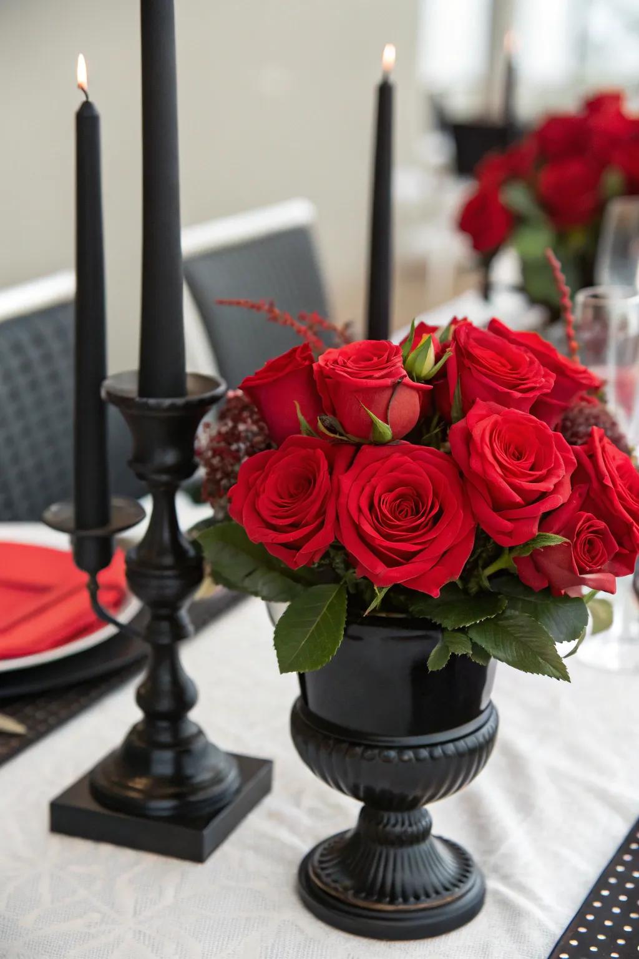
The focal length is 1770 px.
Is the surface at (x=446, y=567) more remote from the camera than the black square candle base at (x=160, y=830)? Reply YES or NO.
NO.
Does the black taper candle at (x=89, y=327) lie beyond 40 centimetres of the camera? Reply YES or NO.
YES.
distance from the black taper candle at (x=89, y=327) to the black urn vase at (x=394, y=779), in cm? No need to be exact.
~26 centimetres.
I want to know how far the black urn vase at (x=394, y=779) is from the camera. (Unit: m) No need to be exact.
~0.78 metres.
